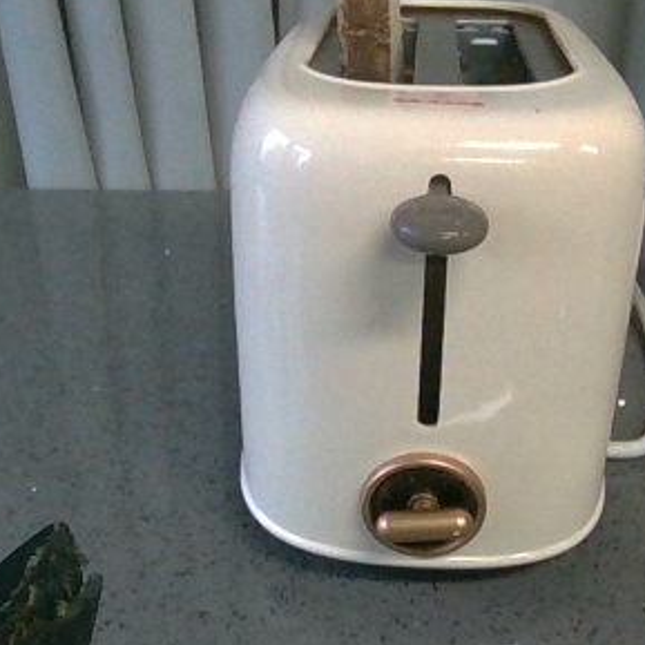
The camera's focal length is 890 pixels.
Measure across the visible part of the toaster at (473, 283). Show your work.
Physical size ≈ 11.8 cm
Opposite edges: (235, 283), (632, 283)
Size in the image = 632 − 235 = 397 px
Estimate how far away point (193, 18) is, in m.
0.594
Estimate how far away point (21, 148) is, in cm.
66.3
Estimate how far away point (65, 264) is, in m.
0.545
